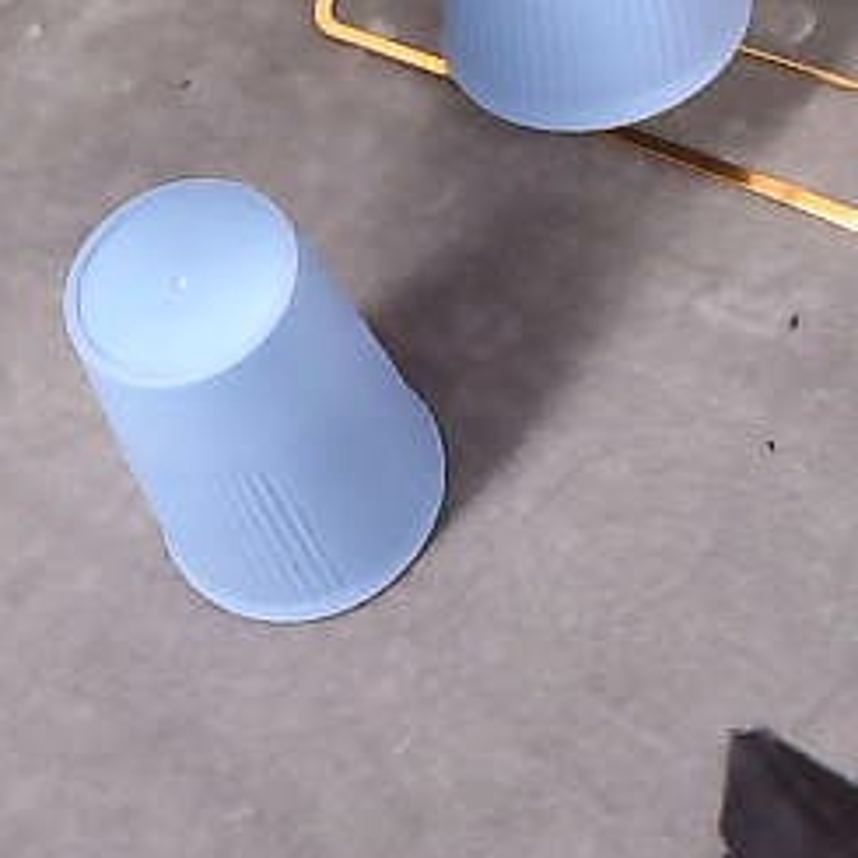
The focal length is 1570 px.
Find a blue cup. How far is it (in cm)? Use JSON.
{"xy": [281, 453], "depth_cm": 36.8}
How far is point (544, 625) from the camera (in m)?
0.405
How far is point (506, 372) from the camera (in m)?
0.443
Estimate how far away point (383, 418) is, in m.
0.393
